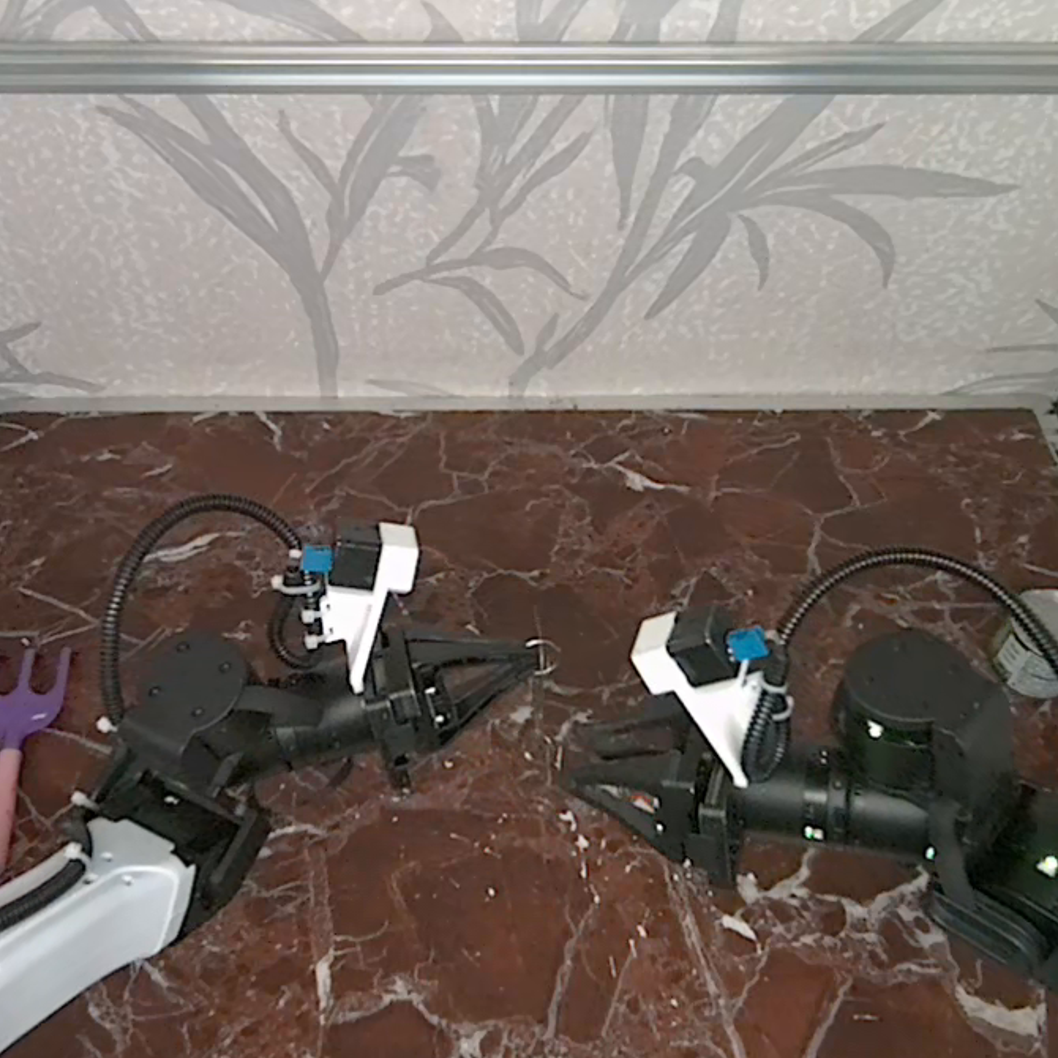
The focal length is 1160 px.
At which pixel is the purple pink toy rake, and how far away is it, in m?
(13, 717), 0.990 m
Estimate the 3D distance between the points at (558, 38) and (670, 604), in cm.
50.7
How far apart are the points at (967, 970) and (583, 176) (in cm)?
73.4
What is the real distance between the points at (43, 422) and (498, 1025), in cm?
77.0
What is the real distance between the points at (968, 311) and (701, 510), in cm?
35.6
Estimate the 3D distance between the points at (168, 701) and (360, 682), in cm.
10.9
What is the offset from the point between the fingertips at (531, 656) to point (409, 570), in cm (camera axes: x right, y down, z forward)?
-7.0, -5.4, -5.4
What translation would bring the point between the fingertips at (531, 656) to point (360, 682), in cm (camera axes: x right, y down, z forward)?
-9.8, 1.0, -4.0
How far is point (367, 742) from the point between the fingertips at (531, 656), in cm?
10.9
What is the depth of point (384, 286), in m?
1.167
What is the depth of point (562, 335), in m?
1.219
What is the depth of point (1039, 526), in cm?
114.9
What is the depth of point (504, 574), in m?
1.105
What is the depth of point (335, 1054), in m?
0.832
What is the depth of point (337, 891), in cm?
90.6
